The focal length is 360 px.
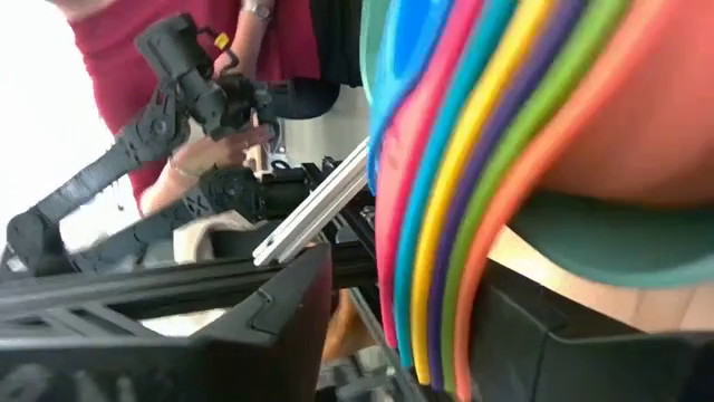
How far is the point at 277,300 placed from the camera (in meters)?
0.068

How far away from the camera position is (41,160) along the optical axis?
232.1cm

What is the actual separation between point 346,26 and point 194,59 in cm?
33.9

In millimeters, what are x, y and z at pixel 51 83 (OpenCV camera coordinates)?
(-1875, -724, 2211)

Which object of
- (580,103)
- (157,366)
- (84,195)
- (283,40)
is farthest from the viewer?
(283,40)

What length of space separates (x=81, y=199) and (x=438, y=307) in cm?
50.7

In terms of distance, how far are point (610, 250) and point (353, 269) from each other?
23.8 cm

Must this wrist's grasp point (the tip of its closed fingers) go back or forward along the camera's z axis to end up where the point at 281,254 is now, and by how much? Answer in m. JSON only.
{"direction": "forward", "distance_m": 0.174}

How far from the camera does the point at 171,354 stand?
3.4cm

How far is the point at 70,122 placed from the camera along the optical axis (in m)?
2.305

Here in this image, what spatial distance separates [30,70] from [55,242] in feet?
8.160

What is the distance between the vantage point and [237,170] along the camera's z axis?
489 millimetres

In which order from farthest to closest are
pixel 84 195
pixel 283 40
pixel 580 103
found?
pixel 283 40
pixel 84 195
pixel 580 103

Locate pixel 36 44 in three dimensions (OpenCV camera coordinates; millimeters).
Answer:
(-1898, -929, 2133)

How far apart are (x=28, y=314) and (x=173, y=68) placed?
0.272 meters

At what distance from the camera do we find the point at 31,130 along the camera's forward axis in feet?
7.408

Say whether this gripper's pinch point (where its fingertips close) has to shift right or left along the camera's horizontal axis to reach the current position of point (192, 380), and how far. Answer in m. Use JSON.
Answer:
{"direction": "left", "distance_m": 0.026}

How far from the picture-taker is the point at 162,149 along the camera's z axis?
0.435 meters

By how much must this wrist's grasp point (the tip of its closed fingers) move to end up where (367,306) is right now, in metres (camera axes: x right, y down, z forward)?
(-0.001, 0.068, 0.188)

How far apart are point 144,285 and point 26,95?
279.1cm

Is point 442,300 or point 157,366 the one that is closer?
point 157,366

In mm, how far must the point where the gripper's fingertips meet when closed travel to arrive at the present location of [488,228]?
44

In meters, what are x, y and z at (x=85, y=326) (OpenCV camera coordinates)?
(-0.164, 0.076, 0.217)

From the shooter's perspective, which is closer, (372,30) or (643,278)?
(643,278)

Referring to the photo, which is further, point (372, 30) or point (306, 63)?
point (306, 63)

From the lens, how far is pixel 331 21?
651 millimetres

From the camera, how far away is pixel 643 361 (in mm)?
42
